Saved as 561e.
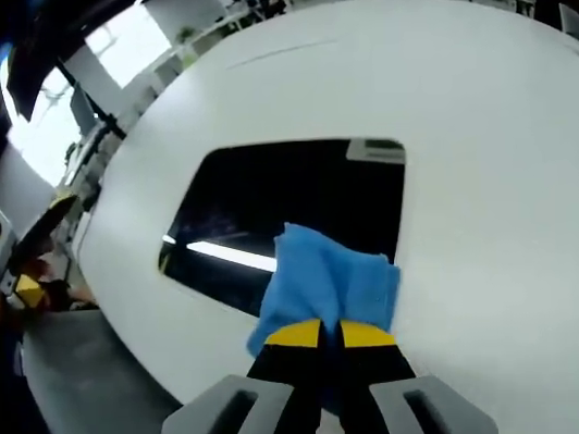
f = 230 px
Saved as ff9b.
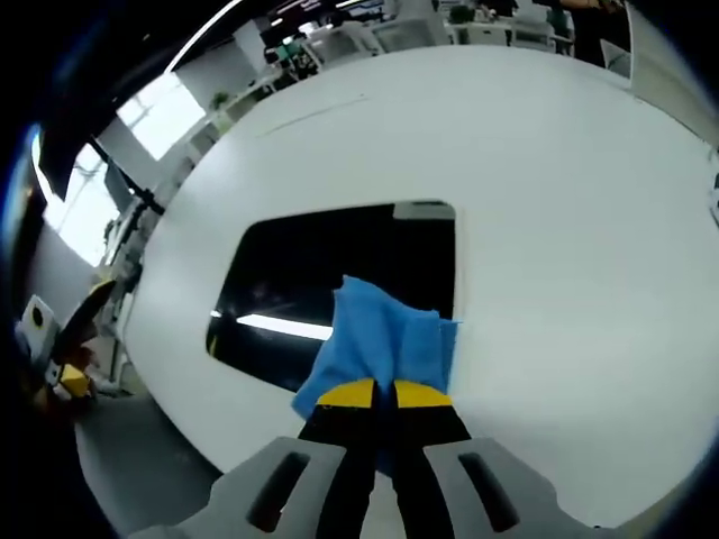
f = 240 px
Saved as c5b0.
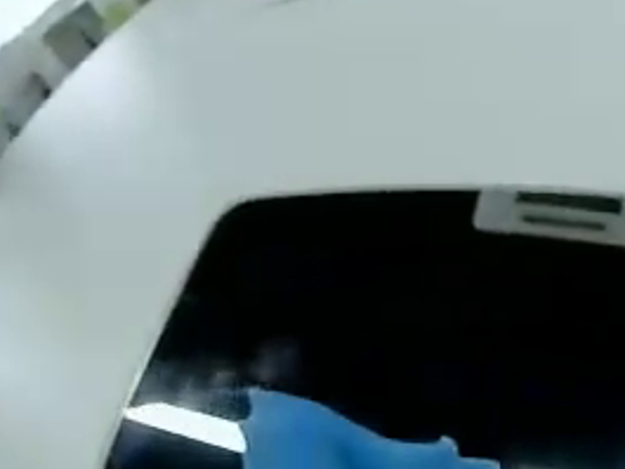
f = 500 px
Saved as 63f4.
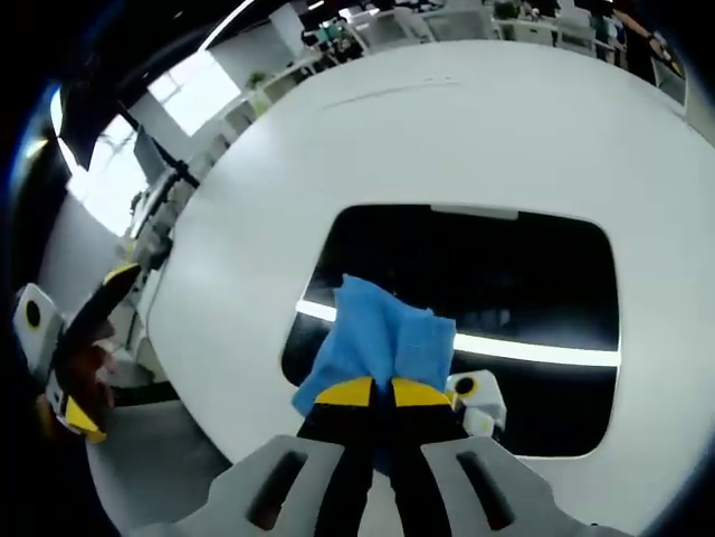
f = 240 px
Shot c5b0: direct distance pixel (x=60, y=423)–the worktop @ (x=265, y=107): 8.9 in
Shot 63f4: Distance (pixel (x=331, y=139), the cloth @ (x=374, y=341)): 12.1 in
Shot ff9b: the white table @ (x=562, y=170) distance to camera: 6.2 in
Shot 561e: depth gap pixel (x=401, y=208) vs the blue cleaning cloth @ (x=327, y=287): 1.0 in
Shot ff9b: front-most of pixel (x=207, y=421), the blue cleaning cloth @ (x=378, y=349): the blue cleaning cloth @ (x=378, y=349)
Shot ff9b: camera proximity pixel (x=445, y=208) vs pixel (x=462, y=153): pixel (x=445, y=208)
